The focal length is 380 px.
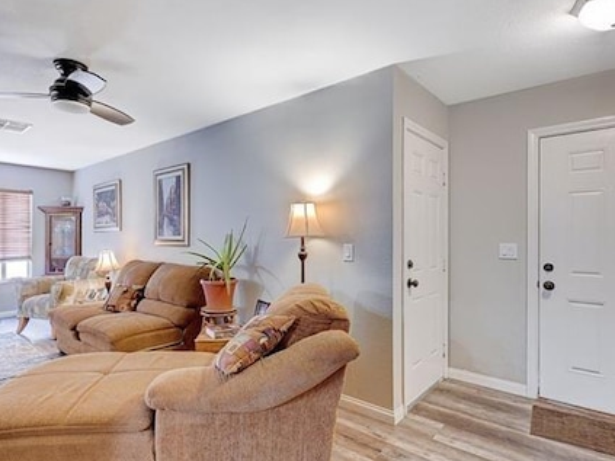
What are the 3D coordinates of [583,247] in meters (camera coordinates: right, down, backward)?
(1.93, 0.13, -2.88)

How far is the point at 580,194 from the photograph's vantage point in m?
2.90

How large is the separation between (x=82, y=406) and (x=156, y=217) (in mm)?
3275

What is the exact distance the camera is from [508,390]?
3.08 m

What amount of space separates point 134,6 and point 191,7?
0.92 ft

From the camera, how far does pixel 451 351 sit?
3.36m

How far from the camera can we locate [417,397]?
2.91 m

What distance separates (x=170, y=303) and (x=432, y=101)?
113 inches

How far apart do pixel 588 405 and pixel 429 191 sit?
72.9 inches

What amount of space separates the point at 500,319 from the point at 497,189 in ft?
3.35

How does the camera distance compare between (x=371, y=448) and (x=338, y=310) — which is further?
(x=371, y=448)

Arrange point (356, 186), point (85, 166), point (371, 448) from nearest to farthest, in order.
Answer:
point (371, 448) → point (356, 186) → point (85, 166)

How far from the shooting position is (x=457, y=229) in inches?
133

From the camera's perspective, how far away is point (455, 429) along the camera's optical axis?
2.50 metres

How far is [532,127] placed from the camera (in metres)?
3.06

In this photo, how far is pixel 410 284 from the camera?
109 inches

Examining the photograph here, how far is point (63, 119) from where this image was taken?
3.53 m

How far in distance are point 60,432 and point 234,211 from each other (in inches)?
95.7

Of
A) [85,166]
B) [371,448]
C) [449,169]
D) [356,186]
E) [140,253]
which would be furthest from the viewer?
[85,166]

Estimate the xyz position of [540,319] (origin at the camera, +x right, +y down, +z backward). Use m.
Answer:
(1.72, 0.67, -3.01)

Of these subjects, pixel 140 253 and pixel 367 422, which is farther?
pixel 140 253

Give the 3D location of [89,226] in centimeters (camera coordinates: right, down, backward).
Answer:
(-341, -7, -573)
